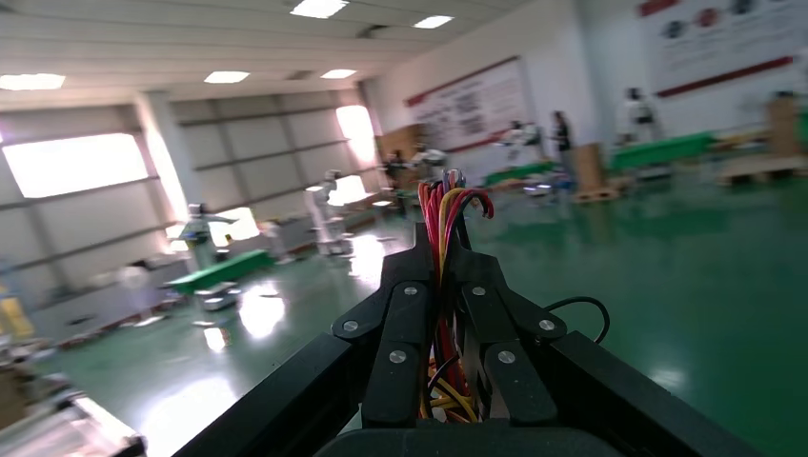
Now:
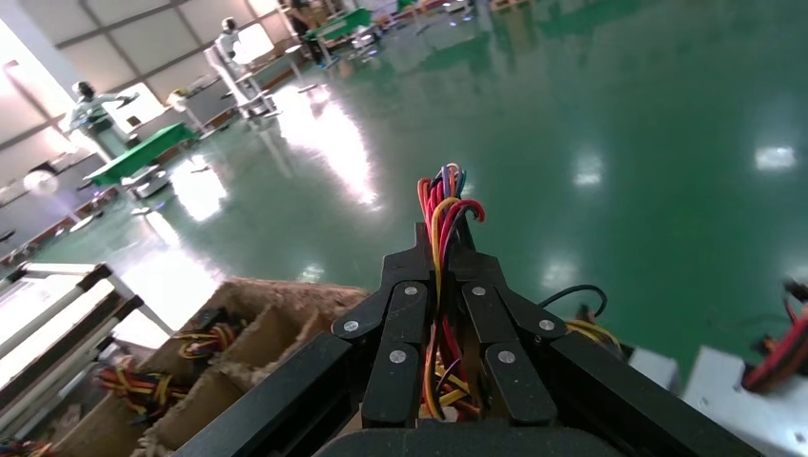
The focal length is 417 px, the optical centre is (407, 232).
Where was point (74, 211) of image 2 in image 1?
[148, 308]
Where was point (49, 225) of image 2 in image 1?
[122, 316]
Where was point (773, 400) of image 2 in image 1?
out of view
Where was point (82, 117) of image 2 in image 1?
[189, 231]
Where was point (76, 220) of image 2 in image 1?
[146, 316]
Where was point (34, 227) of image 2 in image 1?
[110, 315]
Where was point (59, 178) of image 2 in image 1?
[148, 275]
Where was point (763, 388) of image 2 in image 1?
out of view
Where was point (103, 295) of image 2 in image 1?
out of view
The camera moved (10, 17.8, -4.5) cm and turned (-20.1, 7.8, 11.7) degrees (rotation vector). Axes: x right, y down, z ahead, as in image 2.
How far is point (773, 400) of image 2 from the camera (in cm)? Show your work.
In image 1: out of view, so can't triangulate
Estimated depth ≈ 31.7 cm
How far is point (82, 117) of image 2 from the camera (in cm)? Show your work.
In image 1: (189, 231)
Lens distortion: small
Corrected for the turn = (189, 231) rotated by (20.1, -7.8, -11.7) degrees = (87, 131)
Shift in y = 131 - 117 = 14 px
Pixels from centre = 131 - 232 = -101 px
Depth = (focal length × move down - pixels from centre × move ahead) / shift = (417 × 17.8 - (-101) × (-4.5)) / 14 = (7422.6 - 454.5) / 14 = 6968.1 / 14 = 497.7 cm
